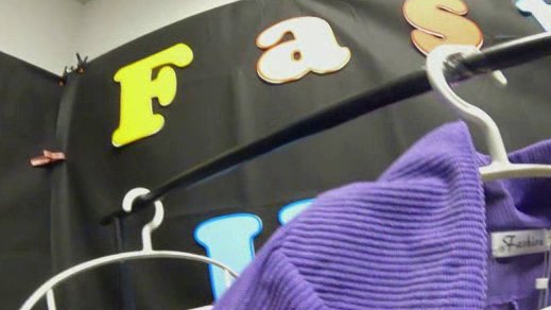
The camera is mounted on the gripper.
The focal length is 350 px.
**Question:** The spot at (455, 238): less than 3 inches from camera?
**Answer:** no

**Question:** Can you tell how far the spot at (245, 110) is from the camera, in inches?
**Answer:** approximately 32.5 inches

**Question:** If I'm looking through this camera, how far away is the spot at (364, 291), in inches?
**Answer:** approximately 4.5 inches

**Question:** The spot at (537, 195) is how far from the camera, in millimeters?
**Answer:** approximately 176 millimeters

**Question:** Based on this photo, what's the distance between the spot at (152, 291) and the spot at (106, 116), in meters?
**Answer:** approximately 0.622 meters

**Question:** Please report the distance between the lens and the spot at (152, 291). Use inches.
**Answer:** approximately 28.4 inches

